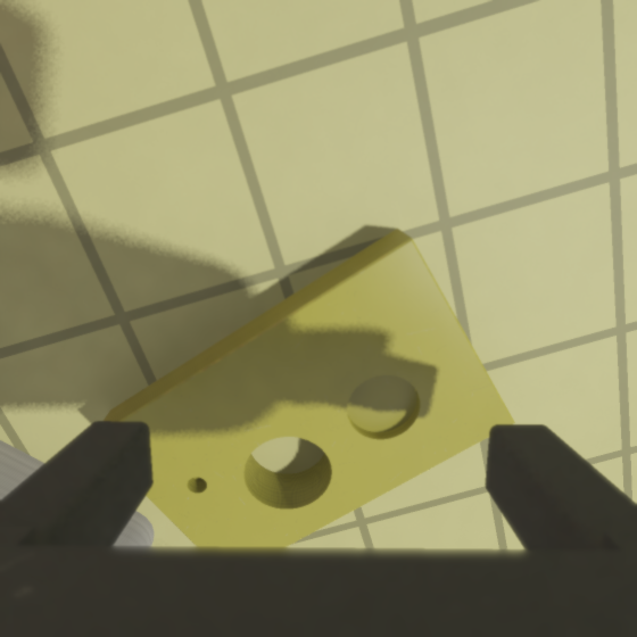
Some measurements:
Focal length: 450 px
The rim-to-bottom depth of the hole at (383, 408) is 4mm.
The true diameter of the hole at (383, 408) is 21mm.
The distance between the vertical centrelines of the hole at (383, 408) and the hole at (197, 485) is 60mm.
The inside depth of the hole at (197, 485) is 6mm.
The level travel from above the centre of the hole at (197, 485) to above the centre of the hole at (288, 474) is 27mm.
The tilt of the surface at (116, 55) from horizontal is 0 degrees.
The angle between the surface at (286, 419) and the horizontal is 0 degrees.
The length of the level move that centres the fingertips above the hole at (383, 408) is 21mm.
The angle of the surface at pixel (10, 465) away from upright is 0 degrees.
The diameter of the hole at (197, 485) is 6mm.
